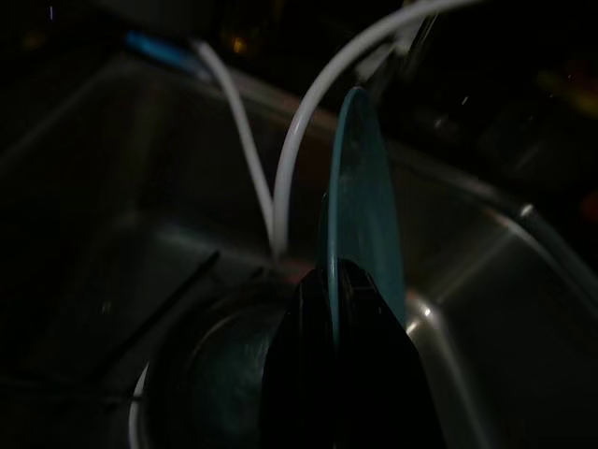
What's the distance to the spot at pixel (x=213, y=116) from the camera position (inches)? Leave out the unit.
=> 13.9
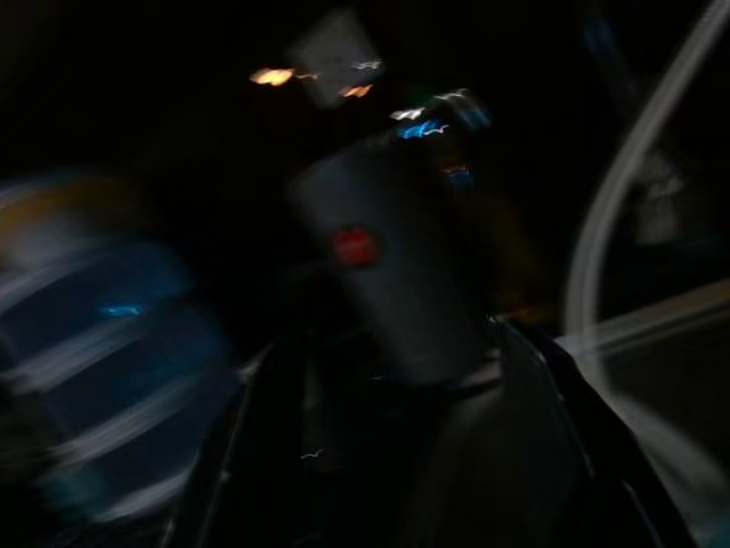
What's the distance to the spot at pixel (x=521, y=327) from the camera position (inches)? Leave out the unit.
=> 3.8
